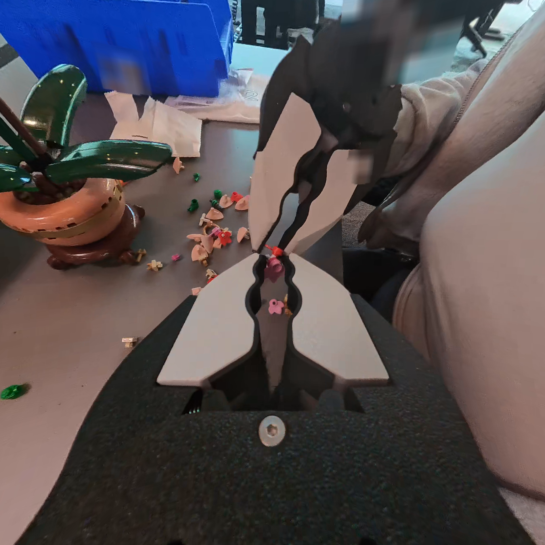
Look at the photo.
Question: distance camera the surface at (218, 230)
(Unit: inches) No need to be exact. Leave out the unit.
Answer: 9

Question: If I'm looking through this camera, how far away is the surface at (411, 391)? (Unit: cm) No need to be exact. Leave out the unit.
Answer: 6

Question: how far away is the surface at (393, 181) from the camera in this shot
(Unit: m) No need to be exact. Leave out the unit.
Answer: 0.33

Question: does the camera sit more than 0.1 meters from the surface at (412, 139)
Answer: yes

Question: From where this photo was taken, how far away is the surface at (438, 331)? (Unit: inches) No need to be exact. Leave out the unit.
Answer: 8

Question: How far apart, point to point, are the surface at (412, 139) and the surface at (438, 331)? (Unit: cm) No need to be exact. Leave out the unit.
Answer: 19

